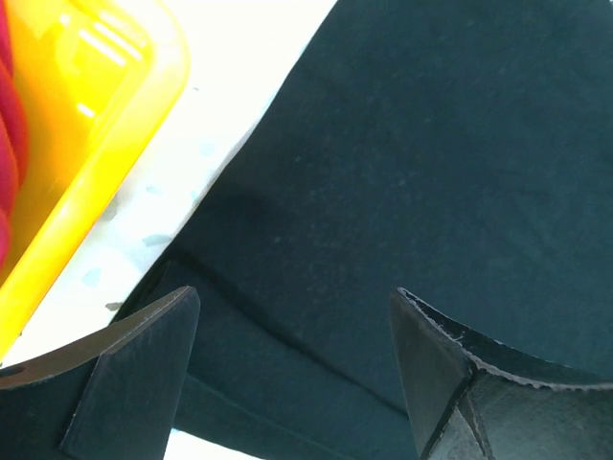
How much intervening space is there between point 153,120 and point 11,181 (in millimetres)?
56

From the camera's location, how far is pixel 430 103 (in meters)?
0.211

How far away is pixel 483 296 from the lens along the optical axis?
0.912 ft

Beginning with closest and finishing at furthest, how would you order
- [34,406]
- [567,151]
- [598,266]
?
[34,406], [567,151], [598,266]

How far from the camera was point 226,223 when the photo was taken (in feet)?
0.642

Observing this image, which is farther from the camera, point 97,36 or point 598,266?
point 598,266

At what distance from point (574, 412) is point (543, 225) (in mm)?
269

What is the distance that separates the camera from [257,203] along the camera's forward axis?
7.76 inches

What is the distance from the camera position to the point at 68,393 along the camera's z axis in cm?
6.8

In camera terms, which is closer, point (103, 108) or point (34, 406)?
point (34, 406)

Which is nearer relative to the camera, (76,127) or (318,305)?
(76,127)

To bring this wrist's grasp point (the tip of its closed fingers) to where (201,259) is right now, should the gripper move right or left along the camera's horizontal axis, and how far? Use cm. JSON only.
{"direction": "left", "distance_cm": 5.1}

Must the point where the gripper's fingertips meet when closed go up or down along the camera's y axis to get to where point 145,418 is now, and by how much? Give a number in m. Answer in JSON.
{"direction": "down", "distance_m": 0.026}

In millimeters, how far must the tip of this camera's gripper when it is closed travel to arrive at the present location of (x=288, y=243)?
66

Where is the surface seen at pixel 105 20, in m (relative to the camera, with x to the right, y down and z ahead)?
(-0.083, -0.085, 0.147)

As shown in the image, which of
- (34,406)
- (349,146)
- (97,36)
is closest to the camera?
(34,406)

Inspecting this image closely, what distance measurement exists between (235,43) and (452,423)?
0.169m

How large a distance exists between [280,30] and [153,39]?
0.273ft

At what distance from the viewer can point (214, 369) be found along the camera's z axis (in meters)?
0.222

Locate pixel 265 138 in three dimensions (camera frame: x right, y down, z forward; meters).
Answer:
(-0.024, -0.048, 0.188)

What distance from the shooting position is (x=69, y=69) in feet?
0.491

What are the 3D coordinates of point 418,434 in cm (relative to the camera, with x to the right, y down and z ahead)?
(3.1, 5.9, 10.9)

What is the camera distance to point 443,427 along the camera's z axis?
0.289ft

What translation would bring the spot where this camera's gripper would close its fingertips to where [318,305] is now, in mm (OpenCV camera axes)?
(12, 20, 84)

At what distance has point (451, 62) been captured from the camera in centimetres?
20.7

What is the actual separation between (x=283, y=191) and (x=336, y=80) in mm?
63

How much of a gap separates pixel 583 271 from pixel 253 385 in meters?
0.281
